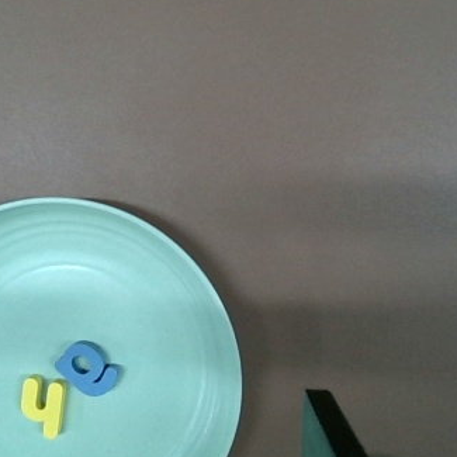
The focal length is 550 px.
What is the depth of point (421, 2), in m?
0.298
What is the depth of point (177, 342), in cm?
30.7
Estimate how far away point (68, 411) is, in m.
0.316
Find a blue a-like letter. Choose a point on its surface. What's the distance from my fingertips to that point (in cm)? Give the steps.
Where the fingertips would meet: pixel (143, 415), depth ≈ 16.4 cm
Blue a-like letter: pixel (89, 367), depth ≈ 31.5 cm
Forward = object depth - fingertip depth = 31.5 - 16.4 = 15.1 cm
Right of the fingertips ≈ -4.0 cm
Down from the fingertips ≈ 2.9 cm
Distance = √(forward² + right² + down²) = √(15.1² + (-4.0)² + 2.9²) = 15.9 cm
